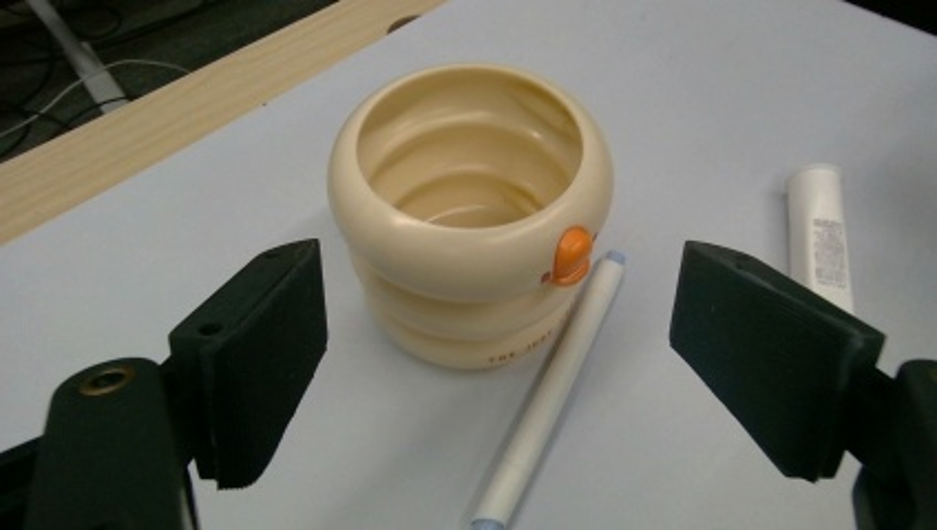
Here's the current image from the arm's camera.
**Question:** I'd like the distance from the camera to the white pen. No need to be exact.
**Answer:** From the viewpoint of this photo, the white pen is 8 inches away.

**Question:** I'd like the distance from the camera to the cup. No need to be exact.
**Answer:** From the viewpoint of this photo, the cup is 9 inches away.

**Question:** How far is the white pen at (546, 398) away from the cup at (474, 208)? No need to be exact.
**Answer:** As the crow flies, the white pen to the cup is 4 inches.

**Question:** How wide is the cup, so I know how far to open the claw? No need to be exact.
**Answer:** The physical width of the cup comes out to 3 inches.

